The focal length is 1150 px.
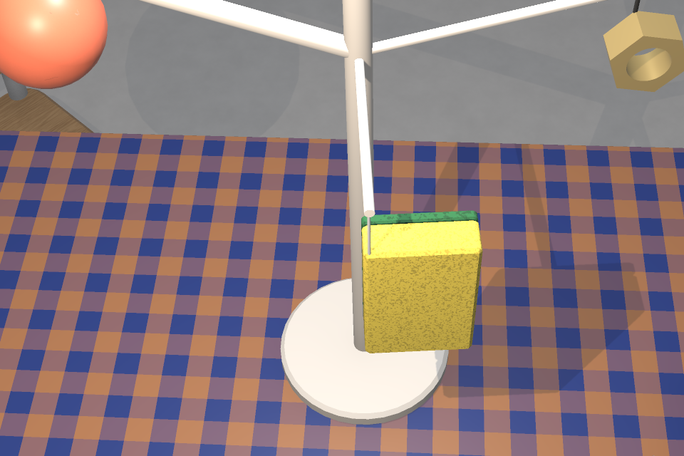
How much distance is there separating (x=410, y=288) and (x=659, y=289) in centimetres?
36.2

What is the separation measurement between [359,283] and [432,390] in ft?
0.356

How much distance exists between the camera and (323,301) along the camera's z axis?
88.7 centimetres

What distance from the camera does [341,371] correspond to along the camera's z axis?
2.781 feet

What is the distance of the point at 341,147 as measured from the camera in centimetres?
100.6

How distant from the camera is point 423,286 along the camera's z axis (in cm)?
61.0

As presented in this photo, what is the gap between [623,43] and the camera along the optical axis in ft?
2.014

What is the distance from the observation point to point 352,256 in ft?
2.534

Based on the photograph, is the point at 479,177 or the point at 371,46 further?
the point at 479,177

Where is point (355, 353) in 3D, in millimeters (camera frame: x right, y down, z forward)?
(10, 93, 857)

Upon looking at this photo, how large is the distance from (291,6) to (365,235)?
6.588 ft

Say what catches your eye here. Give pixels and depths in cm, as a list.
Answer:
- nut (638,39): 60.6 cm

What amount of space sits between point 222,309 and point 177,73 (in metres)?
1.585

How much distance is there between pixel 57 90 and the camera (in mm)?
2393

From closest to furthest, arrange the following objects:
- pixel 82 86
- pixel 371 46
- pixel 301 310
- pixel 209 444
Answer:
pixel 371 46 < pixel 209 444 < pixel 301 310 < pixel 82 86

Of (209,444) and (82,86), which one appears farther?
(82,86)

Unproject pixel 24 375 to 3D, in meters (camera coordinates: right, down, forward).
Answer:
(-0.240, 0.111, 0.869)

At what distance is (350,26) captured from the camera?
0.610m
